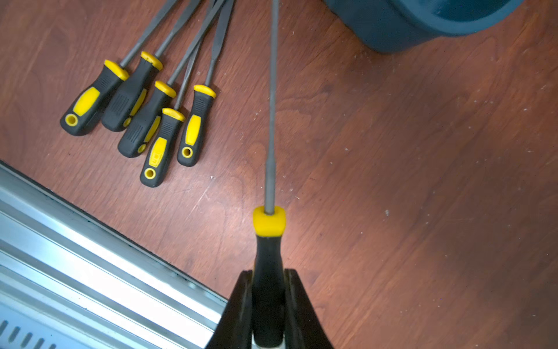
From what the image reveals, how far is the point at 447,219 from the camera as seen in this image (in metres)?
0.21

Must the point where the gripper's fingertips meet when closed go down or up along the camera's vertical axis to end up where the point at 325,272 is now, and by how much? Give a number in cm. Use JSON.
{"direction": "down", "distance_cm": 4.7}

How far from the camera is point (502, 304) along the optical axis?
241mm

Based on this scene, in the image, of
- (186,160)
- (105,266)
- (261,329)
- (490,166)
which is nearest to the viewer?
(261,329)

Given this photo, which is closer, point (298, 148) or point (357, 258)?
point (298, 148)

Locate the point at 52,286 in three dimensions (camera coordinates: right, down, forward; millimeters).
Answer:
(-196, 95, 174)

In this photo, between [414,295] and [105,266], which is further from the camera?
[414,295]

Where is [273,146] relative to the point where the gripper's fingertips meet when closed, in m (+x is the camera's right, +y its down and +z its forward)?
(0.000, -0.072, 0.079)

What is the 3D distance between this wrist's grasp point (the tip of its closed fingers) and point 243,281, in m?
0.03

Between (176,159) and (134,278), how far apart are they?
0.385 ft

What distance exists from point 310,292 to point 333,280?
27 mm

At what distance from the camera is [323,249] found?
0.20 m

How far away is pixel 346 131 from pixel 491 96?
15.3 cm

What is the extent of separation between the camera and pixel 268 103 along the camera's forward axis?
170mm

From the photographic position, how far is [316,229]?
19.5cm

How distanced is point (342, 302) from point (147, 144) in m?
0.24

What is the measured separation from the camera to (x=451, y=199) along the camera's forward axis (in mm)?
207

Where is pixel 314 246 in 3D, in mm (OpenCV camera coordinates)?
(42, 69, 198)

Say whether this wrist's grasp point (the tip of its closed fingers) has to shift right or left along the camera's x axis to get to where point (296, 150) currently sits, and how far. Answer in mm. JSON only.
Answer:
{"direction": "right", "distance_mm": 21}

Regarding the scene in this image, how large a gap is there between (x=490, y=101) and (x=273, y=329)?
277 millimetres

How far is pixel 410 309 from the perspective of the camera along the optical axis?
225mm

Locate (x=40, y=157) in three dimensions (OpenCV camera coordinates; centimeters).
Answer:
(-18.6, -1.1, 15.7)

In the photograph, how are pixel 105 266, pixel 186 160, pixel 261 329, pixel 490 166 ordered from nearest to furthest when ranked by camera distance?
1. pixel 261 329
2. pixel 186 160
3. pixel 105 266
4. pixel 490 166

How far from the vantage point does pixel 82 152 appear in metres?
0.16

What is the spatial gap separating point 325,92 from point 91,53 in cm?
18.8

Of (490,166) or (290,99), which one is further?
(490,166)

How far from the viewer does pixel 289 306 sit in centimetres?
6.3
